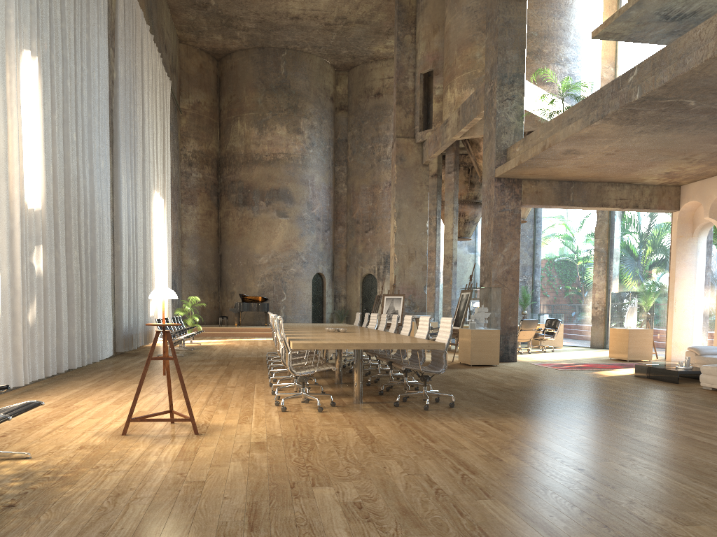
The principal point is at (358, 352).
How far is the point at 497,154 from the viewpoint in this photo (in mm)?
12737

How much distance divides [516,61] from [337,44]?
45.7 feet

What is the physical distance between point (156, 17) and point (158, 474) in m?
19.3

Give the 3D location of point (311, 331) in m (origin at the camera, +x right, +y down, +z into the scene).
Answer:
(-0.72, -0.31, 9.35)

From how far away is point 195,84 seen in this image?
24976 millimetres

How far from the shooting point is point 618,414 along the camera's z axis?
666 centimetres

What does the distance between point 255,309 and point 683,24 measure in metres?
16.9

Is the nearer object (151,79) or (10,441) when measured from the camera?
(10,441)

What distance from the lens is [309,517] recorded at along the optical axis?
129 inches

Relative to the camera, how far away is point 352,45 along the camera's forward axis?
24.5 metres

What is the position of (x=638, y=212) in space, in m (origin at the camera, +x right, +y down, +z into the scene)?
(15.96, -7.92, 35.11)

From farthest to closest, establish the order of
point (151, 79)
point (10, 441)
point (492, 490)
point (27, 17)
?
1. point (151, 79)
2. point (27, 17)
3. point (10, 441)
4. point (492, 490)

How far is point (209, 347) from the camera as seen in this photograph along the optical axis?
16914mm

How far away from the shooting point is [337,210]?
27.6 metres

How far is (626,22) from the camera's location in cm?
1077

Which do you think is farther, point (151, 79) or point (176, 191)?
point (176, 191)

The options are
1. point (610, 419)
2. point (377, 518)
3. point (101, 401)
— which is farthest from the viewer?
point (101, 401)

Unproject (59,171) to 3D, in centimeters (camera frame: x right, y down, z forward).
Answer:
(-456, -275, 941)

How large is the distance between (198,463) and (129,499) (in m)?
0.86

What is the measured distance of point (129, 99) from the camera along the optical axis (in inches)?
554

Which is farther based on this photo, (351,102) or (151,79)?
(351,102)

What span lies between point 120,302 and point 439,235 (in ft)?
36.7

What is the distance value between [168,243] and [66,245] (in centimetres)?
1067
